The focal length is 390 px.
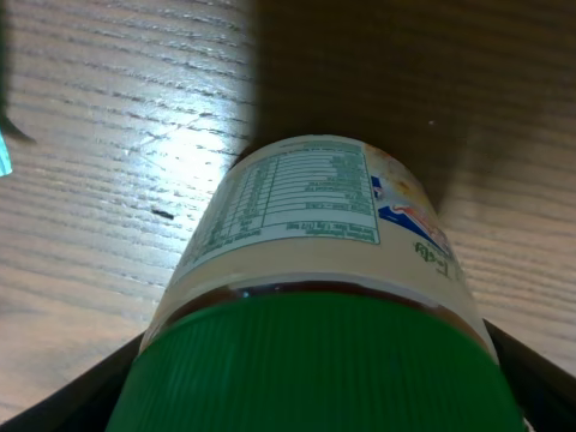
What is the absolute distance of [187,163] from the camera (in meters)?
0.11

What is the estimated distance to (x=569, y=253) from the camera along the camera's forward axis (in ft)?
0.39

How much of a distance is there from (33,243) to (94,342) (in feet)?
0.16

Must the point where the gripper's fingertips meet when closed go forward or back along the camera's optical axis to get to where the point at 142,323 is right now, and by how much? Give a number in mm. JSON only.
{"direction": "forward", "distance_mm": 57}

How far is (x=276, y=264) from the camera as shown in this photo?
0.07 metres

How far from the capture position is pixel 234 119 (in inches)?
4.16

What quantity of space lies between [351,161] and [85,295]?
0.369 feet

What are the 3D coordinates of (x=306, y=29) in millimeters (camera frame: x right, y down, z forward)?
(5, -44, 92)

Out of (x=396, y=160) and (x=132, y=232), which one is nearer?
(x=396, y=160)

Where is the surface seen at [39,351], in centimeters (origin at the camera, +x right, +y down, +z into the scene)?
(-10.3, 5.6, 16.7)

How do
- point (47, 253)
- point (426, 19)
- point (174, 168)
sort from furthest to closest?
point (47, 253)
point (174, 168)
point (426, 19)

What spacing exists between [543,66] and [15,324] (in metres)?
0.20

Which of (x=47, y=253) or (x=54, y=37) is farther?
(x=47, y=253)

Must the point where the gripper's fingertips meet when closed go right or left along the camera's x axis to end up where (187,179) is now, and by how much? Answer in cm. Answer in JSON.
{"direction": "left", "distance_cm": 3.5}

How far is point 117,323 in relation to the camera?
153 mm

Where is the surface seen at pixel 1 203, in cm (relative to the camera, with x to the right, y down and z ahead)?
(-9.0, -0.4, 12.7)

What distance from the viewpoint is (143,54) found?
0.324 feet

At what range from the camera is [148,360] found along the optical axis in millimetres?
65

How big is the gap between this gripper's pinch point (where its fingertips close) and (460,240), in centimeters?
6.2

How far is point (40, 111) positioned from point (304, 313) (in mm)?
96

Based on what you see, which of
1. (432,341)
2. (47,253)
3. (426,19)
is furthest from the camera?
(47,253)

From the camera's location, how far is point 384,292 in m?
0.06

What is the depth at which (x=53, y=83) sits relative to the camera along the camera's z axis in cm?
10.5

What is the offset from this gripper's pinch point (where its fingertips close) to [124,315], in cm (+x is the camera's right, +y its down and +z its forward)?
(-6.7, 0.3, 5.6)

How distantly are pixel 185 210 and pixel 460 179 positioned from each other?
3.26 inches

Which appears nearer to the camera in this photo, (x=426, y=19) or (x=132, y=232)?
(x=426, y=19)

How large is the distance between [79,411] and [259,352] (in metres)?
0.03
